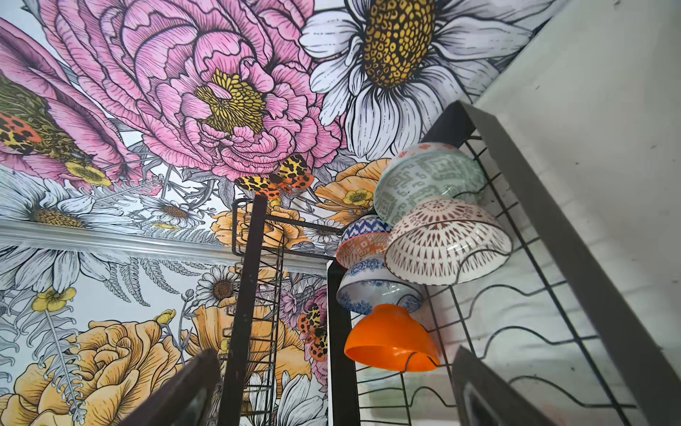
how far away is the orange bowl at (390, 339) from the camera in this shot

approximately 0.259m

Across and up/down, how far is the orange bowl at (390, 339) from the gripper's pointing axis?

0.060m right / 0.134m down

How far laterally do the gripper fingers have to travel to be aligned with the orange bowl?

0.060m right

